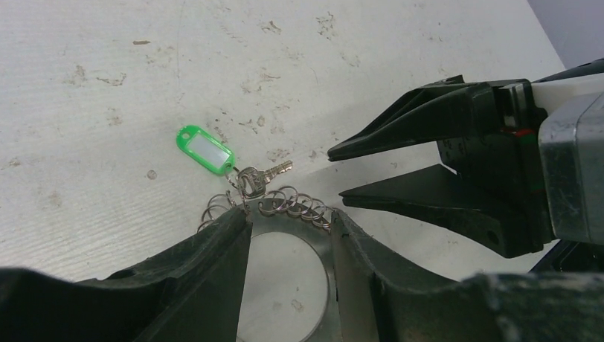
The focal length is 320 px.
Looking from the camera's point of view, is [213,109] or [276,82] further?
[276,82]

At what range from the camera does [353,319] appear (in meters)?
0.082

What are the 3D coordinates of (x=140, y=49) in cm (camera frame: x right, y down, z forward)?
(-12.7, -9.6, 25.2)

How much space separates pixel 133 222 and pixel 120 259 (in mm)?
25

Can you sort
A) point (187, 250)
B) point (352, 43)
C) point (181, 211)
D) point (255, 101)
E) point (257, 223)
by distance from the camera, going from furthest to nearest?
point (352, 43) > point (255, 101) > point (257, 223) > point (181, 211) > point (187, 250)

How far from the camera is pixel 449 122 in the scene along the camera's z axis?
161 millimetres

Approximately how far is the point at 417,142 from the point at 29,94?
249mm

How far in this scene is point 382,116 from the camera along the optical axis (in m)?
0.230

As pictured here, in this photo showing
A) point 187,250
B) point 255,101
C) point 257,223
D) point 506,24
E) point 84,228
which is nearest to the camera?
point 187,250

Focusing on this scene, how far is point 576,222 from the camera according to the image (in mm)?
98

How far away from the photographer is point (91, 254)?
0.197m

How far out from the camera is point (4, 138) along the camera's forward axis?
0.196m

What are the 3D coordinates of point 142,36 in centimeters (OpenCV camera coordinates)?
(-12.8, -10.8, 25.7)

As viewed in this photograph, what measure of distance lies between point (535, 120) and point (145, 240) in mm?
231

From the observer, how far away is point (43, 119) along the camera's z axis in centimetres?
20.8

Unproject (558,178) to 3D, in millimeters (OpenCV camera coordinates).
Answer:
(79, 2, 98)

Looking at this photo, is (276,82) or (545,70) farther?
(545,70)

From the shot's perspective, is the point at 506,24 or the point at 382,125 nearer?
the point at 382,125

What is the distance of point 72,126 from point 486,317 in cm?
25.6

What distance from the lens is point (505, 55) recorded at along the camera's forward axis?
1.693 ft

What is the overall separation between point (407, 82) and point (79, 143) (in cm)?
33.7

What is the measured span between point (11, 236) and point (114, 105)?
0.342 ft

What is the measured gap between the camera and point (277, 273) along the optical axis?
0.245m
